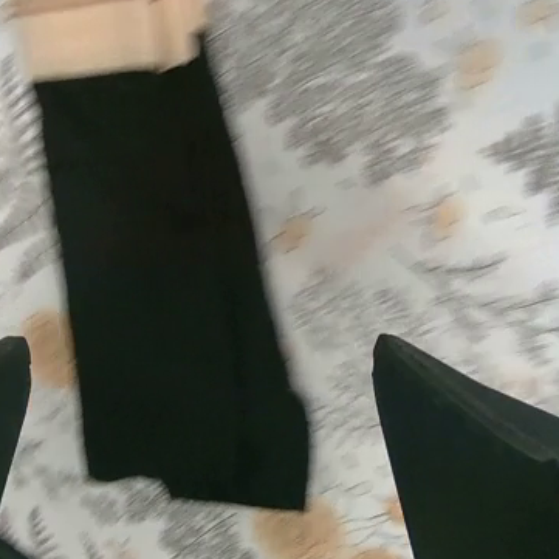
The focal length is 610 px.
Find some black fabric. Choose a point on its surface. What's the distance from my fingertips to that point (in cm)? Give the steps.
Where the fingertips would meet: pixel (200, 350), depth ~ 14.9 cm
Black fabric: pixel (191, 403), depth ~ 28.2 cm
Ahead = object depth - fingertip depth = 28.2 - 14.9 = 13.3 cm
Right of the fingertips ~ -0.6 cm
Down from the fingertips ~ 4.2 cm
Straight-line distance = sqrt(ahead**2 + right**2 + down**2) = sqrt(13.3**2 + (-0.6)**2 + 4.2**2) = 14.0 cm
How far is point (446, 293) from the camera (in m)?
0.250
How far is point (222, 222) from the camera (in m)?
0.258
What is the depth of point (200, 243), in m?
0.262
